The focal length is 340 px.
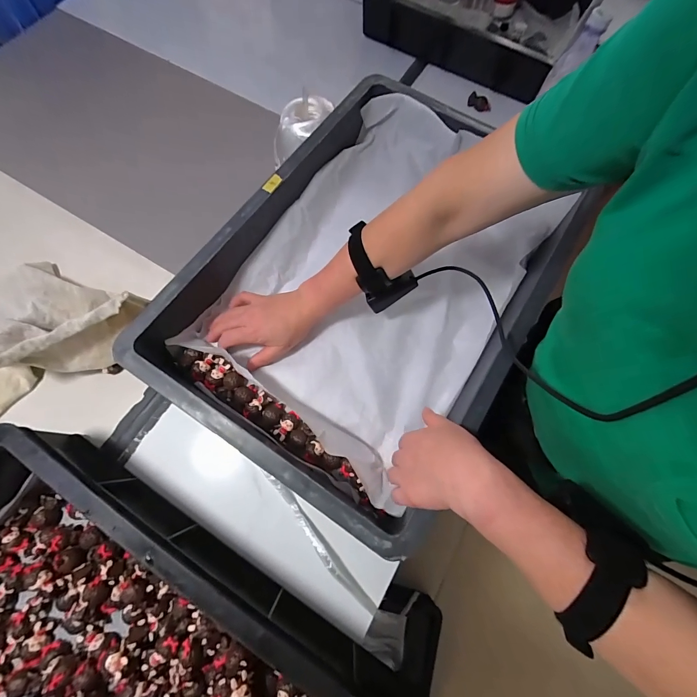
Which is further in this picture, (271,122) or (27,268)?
(271,122)

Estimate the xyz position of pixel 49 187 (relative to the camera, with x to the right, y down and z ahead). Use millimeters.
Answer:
(-930, -500, 1049)

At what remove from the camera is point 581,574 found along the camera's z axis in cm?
23.0

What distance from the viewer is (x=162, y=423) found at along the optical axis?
0.489 meters

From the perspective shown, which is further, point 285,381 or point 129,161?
point 129,161

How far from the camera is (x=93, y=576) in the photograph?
0.397m

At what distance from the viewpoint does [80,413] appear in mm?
490

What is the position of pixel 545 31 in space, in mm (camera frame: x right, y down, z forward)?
(448, -721, 767)

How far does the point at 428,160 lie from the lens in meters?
0.604

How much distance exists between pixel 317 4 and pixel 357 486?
122.6cm

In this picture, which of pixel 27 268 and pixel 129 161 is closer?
pixel 27 268

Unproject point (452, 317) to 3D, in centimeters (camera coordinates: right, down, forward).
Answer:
(15.7, -4.7, 51.0)

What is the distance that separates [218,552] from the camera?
41.9 centimetres

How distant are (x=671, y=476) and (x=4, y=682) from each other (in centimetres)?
66.1

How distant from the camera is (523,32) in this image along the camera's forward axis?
77.0 centimetres

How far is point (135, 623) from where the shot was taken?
387 mm

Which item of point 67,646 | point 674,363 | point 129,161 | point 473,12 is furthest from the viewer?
point 129,161

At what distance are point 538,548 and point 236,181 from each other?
148.8 cm

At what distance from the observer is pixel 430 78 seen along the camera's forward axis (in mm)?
745

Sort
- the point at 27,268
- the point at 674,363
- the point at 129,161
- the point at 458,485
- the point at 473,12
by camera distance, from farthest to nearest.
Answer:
the point at 129,161 > the point at 473,12 > the point at 27,268 > the point at 458,485 > the point at 674,363

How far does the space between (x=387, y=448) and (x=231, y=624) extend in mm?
244

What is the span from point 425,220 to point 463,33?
640mm

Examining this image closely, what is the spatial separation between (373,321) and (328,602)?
369 mm
